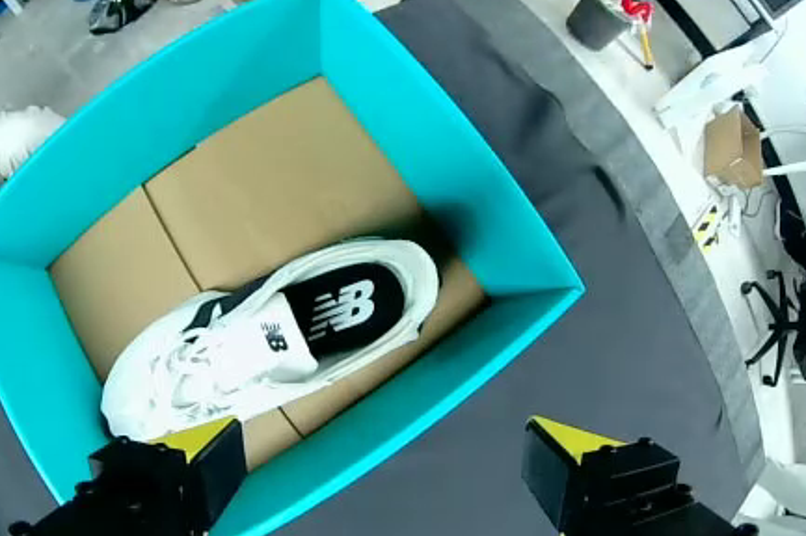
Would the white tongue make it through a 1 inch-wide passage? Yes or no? No
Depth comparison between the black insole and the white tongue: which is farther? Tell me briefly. That would be the black insole.
